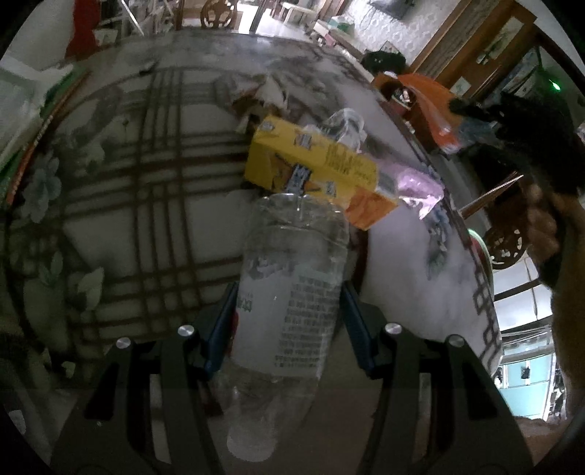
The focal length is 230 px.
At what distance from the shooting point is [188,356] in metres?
0.063

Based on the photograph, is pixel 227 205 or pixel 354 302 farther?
pixel 227 205

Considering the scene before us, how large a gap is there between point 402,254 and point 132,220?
10.79 inches

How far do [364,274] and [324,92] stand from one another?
311 millimetres

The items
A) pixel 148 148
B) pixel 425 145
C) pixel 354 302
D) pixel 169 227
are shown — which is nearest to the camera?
pixel 354 302

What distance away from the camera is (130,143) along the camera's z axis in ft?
0.589

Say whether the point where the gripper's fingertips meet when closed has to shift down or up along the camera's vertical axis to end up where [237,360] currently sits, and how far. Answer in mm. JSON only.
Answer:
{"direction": "down", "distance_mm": 23}

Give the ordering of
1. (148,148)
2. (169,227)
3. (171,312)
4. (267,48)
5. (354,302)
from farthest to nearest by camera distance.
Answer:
(267,48), (148,148), (169,227), (171,312), (354,302)

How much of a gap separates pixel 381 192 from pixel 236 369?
163mm

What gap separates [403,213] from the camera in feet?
0.872

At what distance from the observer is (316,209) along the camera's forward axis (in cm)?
11.0

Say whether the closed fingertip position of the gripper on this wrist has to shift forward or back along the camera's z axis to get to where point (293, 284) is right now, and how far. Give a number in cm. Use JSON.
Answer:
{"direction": "back", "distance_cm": 3.5}

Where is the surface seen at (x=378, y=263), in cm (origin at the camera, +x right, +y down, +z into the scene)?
(9.1, 3.5, 21.8)

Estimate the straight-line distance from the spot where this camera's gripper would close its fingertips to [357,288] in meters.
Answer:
0.094

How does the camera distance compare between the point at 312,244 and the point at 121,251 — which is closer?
the point at 312,244

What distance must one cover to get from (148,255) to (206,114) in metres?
0.175

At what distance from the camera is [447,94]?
0.171 m

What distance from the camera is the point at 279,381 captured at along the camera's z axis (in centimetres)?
8.7

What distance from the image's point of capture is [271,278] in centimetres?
9.5

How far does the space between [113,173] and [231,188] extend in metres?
0.122

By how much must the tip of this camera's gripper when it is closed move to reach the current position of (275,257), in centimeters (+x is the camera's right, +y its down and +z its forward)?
(-0.7, -2.2, -3.1)

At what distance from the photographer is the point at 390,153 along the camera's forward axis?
320 mm

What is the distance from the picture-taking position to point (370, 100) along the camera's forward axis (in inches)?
15.52

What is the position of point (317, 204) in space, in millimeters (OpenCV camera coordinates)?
(13, -13, 112)

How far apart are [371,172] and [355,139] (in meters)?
0.049

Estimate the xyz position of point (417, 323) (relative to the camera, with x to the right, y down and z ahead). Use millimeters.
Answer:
(139, 104, 203)
